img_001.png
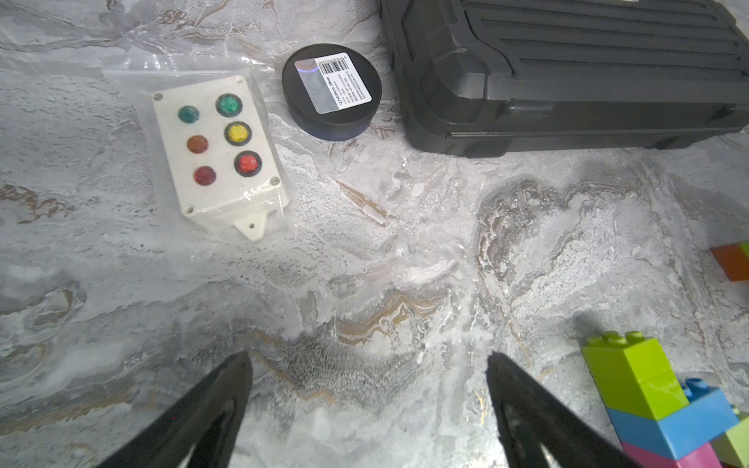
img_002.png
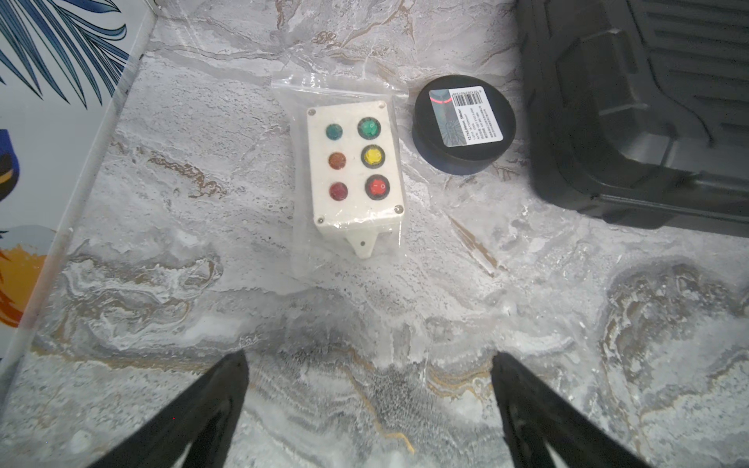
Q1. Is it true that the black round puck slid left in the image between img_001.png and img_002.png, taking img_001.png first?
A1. No

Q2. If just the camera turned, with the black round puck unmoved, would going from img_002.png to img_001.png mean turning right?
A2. Yes

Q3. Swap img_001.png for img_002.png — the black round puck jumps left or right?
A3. Right

